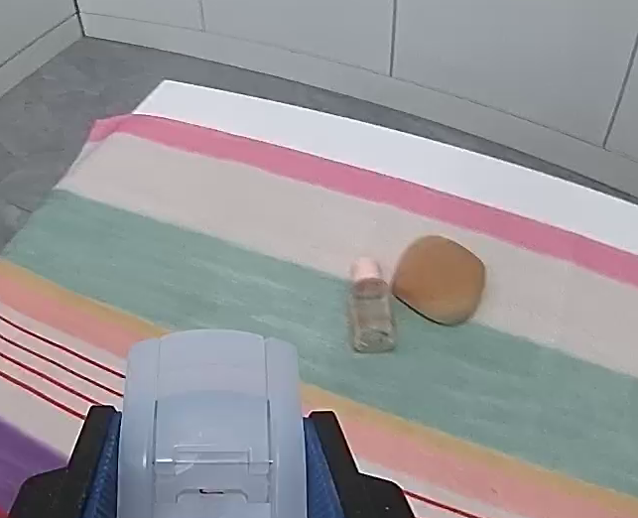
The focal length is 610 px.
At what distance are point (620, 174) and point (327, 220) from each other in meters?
0.94

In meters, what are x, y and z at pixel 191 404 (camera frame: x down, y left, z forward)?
(0.029, 0.025, 0.116)

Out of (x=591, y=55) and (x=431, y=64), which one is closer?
(x=591, y=55)

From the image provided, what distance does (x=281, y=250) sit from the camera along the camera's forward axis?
1.441 ft

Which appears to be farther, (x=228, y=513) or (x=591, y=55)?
(x=591, y=55)

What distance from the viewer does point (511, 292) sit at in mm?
420

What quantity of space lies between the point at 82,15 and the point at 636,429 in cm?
162.9

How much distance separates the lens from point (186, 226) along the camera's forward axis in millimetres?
452

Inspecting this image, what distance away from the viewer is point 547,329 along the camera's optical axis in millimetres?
400

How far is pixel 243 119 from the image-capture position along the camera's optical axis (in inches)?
21.21

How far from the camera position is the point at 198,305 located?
0.41 m

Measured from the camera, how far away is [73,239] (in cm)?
44.0

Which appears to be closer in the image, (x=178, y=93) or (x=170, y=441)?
(x=170, y=441)

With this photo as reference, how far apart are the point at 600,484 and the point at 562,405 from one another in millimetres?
58

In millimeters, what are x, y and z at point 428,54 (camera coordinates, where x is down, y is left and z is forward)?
(-409, -231, 1177)

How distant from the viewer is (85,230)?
0.45 m

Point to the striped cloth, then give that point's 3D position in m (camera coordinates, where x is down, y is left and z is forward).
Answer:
(550, 399), at (0.087, -0.151, 0.366)

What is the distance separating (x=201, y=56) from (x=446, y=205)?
113.9 centimetres
